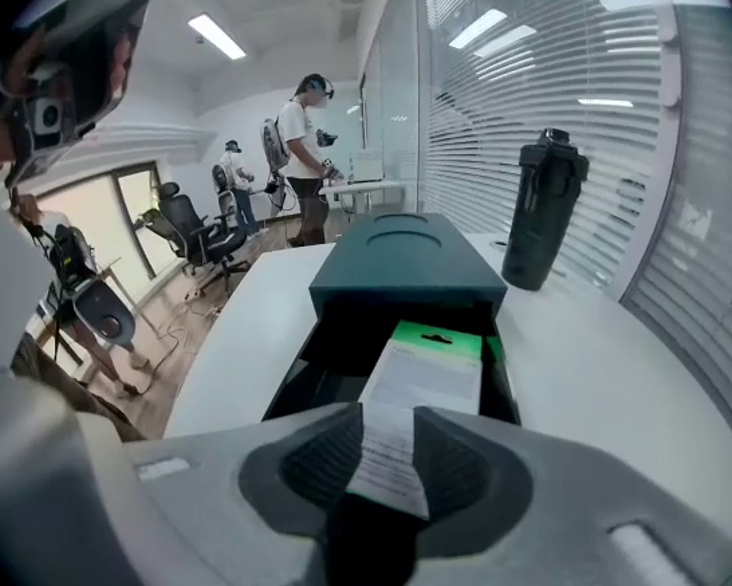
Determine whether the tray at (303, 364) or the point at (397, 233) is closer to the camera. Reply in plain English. The tray at (303, 364) is nearer.
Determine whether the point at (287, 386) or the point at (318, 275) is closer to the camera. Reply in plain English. The point at (287, 386) is nearer.
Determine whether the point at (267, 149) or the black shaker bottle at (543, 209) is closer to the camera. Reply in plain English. The black shaker bottle at (543, 209) is nearer.
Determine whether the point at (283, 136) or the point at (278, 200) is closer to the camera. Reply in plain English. The point at (283, 136) is nearer.
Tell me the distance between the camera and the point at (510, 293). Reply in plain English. About 0.245 meters.
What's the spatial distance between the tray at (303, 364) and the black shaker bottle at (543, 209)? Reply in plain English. About 0.297 meters.
